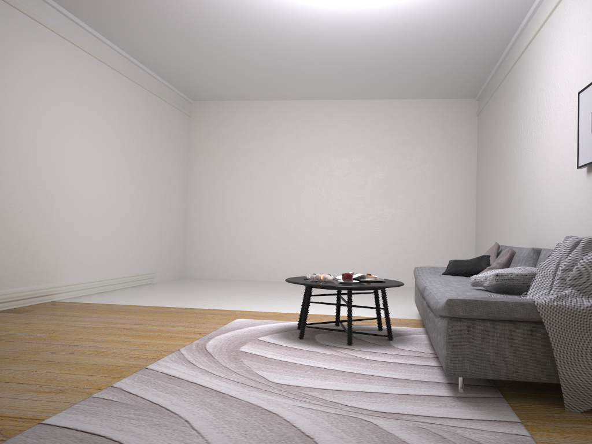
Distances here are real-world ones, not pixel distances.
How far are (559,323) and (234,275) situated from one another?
7207 mm

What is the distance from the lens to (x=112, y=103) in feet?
22.0

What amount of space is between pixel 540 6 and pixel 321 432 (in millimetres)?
4839

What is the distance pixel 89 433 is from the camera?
1.94 metres

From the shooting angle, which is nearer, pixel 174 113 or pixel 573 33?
pixel 573 33

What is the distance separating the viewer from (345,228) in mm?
8883

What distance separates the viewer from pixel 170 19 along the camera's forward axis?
5804 mm

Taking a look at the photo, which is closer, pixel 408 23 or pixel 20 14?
pixel 20 14

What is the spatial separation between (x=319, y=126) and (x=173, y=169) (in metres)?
2.62

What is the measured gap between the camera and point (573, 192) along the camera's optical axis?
406 cm

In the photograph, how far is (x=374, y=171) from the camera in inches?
348

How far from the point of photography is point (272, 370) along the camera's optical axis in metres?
2.92

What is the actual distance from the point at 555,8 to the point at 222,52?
406 centimetres

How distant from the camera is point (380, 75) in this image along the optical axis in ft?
24.9

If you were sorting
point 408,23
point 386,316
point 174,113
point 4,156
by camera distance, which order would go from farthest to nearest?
1. point 174,113
2. point 408,23
3. point 4,156
4. point 386,316

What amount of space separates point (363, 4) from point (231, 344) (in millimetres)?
3720

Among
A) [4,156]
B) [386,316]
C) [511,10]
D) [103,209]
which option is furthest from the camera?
[103,209]

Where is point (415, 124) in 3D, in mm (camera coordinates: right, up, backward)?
(1703, 1678, -8774)

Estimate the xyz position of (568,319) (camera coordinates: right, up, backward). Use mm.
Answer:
(1199, -463, -2436)

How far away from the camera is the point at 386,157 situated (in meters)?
8.82

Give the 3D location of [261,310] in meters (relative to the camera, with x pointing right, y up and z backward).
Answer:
(-0.59, -0.93, -5.42)

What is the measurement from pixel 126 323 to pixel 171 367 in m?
1.65

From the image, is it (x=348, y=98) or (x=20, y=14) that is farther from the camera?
(x=348, y=98)
